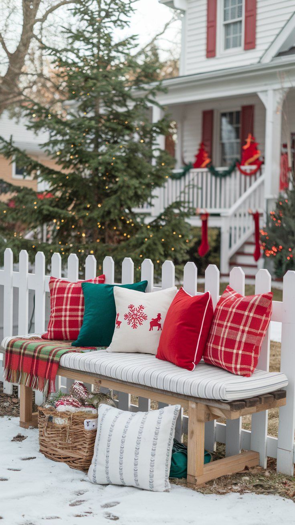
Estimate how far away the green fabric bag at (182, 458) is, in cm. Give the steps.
Opposite edges: (171, 458), (211, 458)
Real size ≈ 22.9 cm
Size in the image = 211 - 171 = 40 px
Focal length ≈ 600 px
Distance from the camera = focal length × real size / size in the image = 600 × 22.9 / 40 = 343.5 cm
